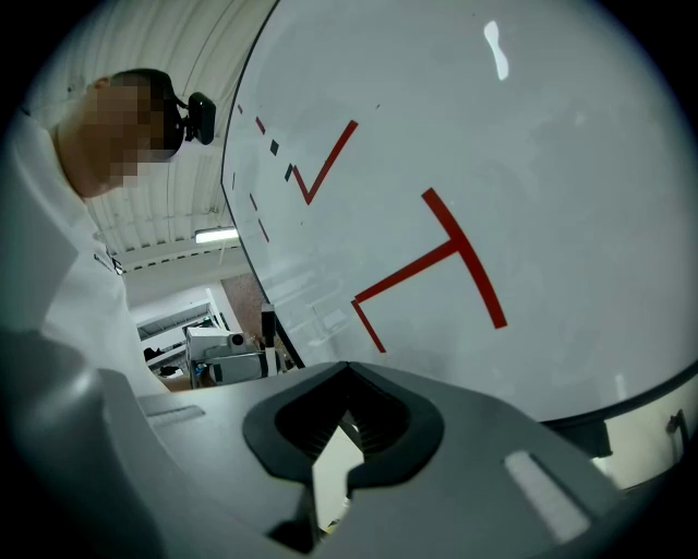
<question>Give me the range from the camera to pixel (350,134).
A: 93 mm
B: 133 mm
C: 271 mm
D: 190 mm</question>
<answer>B</answer>
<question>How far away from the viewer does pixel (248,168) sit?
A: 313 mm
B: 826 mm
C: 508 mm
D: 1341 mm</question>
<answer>A</answer>
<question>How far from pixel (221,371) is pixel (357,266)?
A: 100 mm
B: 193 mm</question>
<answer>B</answer>
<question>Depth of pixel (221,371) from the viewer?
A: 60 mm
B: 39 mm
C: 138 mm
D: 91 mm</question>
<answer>C</answer>
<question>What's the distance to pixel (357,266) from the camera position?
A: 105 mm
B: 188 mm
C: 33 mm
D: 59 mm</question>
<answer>B</answer>
